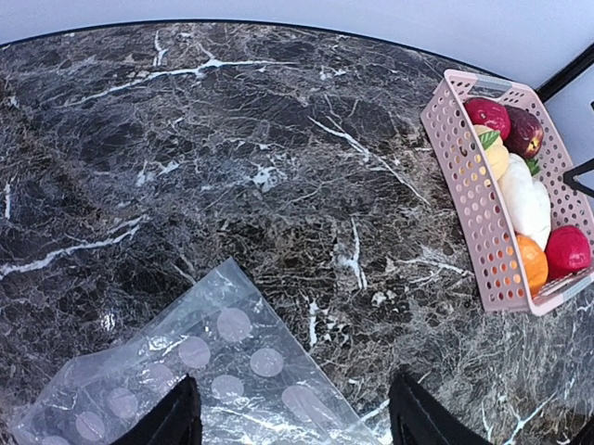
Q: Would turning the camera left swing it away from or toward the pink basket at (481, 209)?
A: away from
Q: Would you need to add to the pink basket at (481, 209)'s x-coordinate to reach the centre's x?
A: no
